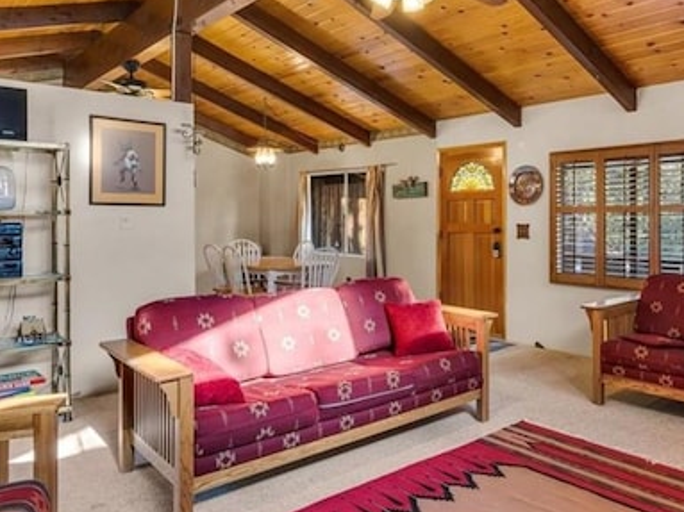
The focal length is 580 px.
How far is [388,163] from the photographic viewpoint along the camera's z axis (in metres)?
7.29

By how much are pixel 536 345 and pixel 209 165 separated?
5.63 meters

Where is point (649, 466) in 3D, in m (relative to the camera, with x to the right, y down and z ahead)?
(1.60, 1.10, 2.88)

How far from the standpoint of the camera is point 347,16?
4828mm

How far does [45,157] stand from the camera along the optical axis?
432cm

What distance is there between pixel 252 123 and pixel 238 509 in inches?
251

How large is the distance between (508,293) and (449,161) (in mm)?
1680

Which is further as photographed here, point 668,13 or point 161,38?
point 161,38

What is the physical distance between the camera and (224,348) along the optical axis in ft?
10.8

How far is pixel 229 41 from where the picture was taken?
19.5ft

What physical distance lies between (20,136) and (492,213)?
4.20m

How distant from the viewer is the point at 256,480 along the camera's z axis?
9.92ft

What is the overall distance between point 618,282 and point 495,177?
5.73 feet

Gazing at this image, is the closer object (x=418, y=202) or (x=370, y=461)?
(x=370, y=461)

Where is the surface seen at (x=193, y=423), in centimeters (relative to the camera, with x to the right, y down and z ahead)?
(-60, 70, 260)

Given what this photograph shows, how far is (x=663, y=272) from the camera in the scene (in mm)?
4605

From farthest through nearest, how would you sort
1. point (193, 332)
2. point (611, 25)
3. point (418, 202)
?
point (418, 202) > point (611, 25) > point (193, 332)

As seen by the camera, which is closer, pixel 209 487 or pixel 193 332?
pixel 209 487

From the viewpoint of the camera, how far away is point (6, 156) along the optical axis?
4.18m

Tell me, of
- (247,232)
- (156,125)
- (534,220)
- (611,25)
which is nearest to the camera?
(611,25)

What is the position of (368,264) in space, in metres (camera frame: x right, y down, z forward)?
(0.37, 0.11, 7.52)

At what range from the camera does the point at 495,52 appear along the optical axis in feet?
15.6

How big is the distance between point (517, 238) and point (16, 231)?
423 centimetres
